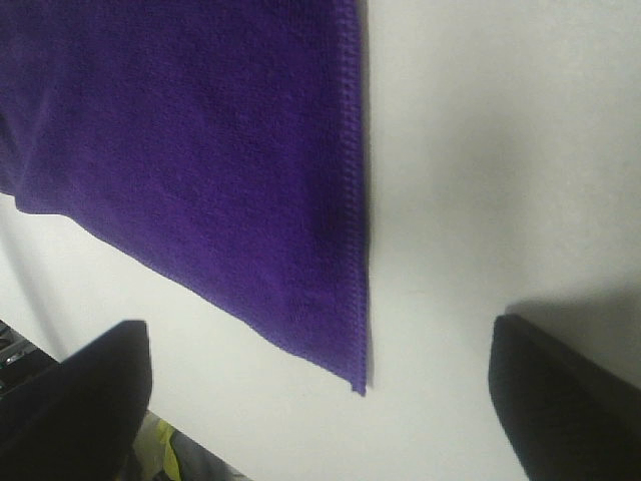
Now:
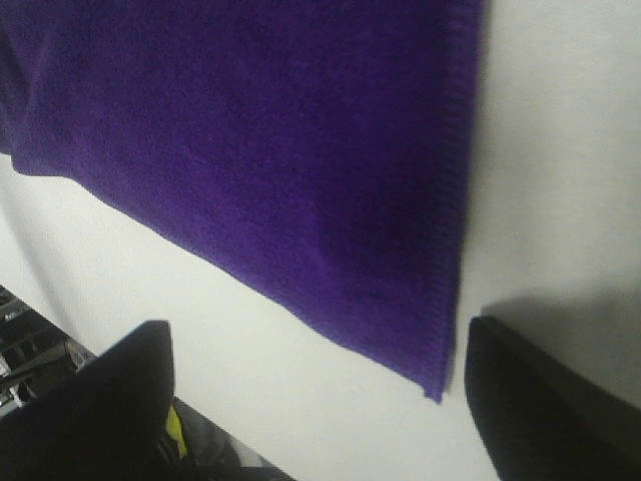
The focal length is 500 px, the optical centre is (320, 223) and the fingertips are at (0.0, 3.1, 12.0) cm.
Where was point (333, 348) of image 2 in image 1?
[282, 355]
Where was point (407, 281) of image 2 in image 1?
[330, 290]
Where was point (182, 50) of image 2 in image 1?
[155, 105]
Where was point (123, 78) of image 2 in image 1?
[109, 128]
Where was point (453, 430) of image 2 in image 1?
[378, 420]
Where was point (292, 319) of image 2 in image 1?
[251, 332]
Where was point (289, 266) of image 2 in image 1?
[246, 284]
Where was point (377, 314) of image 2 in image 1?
[312, 321]
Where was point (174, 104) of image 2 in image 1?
[150, 149]
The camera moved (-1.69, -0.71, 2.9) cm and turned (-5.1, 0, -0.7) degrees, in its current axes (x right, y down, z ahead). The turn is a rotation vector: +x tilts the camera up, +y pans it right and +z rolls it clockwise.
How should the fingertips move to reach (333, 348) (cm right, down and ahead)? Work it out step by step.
Match in image 1: (282, 355)
Lens distortion: small
Without the rotation = (282, 355) rotated by (5.1, 0, 0.7) degrees = (281, 308)
Parallax in x = 281 - 333 = -52 px
Pixels from centre = 281 - 320 = -39 px
Depth = (focal length × move right - pixels from centre × move ahead) / parallax = (500 × (-1.69) - (-39) × 2.9) / (-52) = (-845 - (-113.1)) / (-52) = -731.9 / (-52) = 14.1 cm
Right of the camera = (x - centre x) × depth / focal length = (333 - 320) × 14.1 / 500 = 0.4 cm
Down from the camera = (y - centre y) × depth / focal length = (348 - 223) × 14.1 / 500 = 3.5 cm
From the fingertips = (right, down, depth) - fingertips = (0.4, 3.5, 14.1) - (0.0, 3.1, 12.0) = (0.4, 0.4, 2.1) cm
Between the fingers? no
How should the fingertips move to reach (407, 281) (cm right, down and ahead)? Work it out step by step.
Match in image 1: (330, 290)
Lens distortion: small
Without the rotation = (330, 290) rotated by (5.1, 0, 0.7) degrees = (329, 245)
Parallax in x = 329 - 407 = -78 px
Pixels from centre = 329 - 320 = 9 px
Depth = (focal length × move right - pixels from centre × move ahead) / parallax = (500 × (-1.69) - 9 × 2.9) / (-78) = (-845 - 26.1) / (-78) = -871.1 / (-78) = 11.2 cm
Right of the camera = (x - centre x) × depth / focal length = (407 - 320) × 11.2 / 500 = 1.9 cm
Down from the camera = (y - centre y) × depth / focal length = (281 - 223) × 11.2 / 500 = 1.3 cm
From the fingertips = (right, down, depth) - fingertips = (1.9, 1.3, 11.2) - (0.0, 3.1, 12.0) = (1.9, -1.8, -0.8) cm
Between the fingers? no
